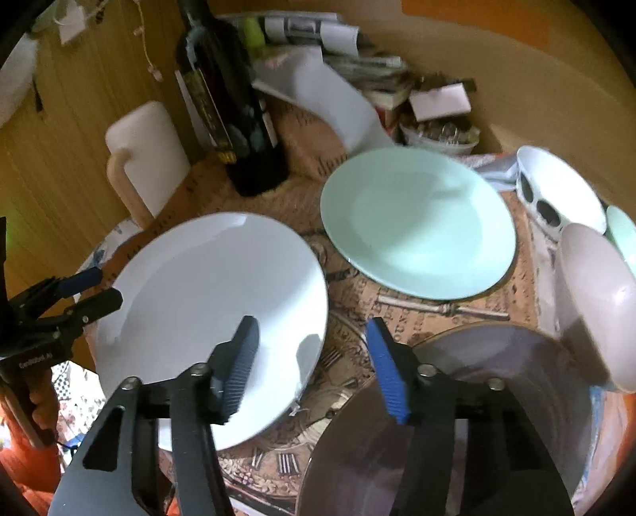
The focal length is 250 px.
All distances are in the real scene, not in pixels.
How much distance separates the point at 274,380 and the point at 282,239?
0.342 feet

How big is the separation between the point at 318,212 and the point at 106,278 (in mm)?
250

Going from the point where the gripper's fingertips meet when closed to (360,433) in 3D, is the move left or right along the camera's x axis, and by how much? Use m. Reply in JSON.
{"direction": "right", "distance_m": 0.024}

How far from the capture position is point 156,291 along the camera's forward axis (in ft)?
0.628

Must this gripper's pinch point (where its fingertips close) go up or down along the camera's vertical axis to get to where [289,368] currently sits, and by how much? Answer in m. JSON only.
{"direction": "down", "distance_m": 0.024}

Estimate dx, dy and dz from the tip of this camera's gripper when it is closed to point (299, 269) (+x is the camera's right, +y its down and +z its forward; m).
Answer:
(-0.009, -0.032, 0.041)

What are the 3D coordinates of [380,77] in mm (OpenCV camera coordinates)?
(73, -195, 197)

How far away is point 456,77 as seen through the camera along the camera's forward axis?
0.705ft

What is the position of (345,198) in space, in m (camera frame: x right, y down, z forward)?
(0.032, -0.060, 0.222)

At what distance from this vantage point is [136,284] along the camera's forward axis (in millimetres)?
188

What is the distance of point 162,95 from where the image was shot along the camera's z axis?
22.4 centimetres

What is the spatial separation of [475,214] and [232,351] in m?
0.236

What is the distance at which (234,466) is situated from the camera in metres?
0.103

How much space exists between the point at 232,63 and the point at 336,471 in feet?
1.033

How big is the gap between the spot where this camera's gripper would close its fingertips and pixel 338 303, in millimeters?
42

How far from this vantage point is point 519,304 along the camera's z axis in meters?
0.138

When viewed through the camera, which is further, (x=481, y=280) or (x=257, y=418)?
(x=481, y=280)

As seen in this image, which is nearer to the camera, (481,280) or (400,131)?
(481,280)

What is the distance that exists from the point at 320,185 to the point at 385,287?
130mm

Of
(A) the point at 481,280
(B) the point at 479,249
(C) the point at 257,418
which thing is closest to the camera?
(C) the point at 257,418

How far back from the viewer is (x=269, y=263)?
18.8 cm

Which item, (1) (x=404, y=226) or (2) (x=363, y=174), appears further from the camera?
(2) (x=363, y=174)

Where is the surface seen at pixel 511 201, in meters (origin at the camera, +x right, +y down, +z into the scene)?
(0.229, -0.070, 0.204)

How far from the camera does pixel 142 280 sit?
0.630 feet

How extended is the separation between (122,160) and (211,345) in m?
0.197

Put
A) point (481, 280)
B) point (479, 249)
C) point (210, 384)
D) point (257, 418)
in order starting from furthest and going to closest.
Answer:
point (479, 249) > point (481, 280) > point (257, 418) > point (210, 384)

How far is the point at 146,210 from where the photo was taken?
0.217 m
